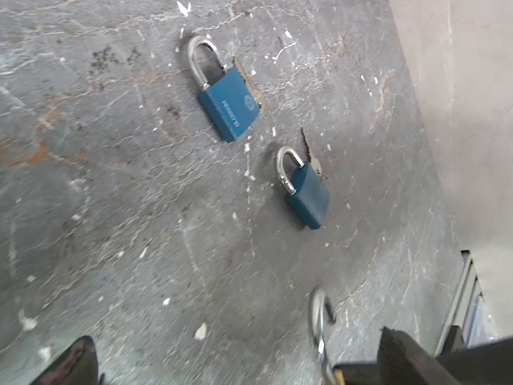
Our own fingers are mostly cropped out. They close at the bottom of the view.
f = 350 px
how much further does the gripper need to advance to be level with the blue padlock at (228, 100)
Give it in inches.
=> Around 6 in to go.
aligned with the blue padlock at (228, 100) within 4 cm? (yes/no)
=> yes
